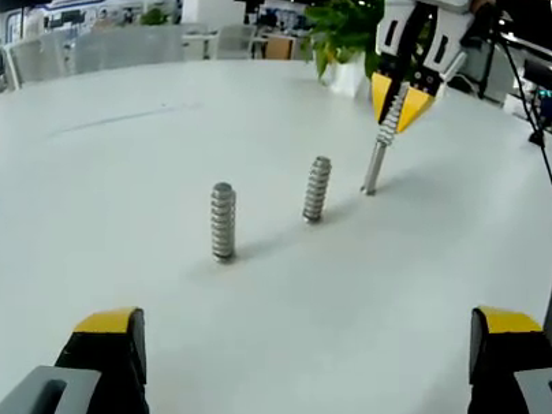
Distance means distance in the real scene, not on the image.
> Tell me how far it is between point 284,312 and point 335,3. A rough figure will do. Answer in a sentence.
From point 284,312 to point 335,3 it is 76 centimetres.
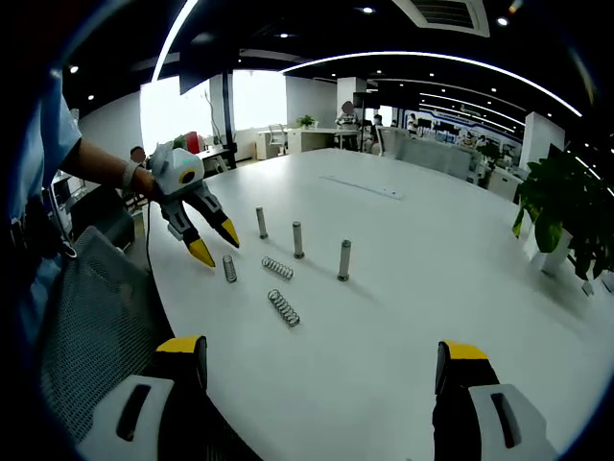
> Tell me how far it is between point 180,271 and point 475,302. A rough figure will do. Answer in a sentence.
From point 180,271 to point 475,302 it is 46 centimetres.
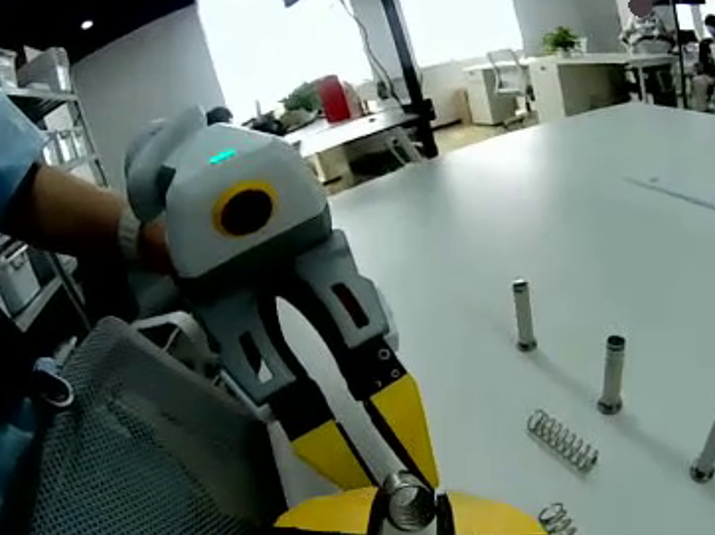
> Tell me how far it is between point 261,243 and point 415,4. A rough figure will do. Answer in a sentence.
From point 261,243 to point 415,4 it is 477 centimetres.
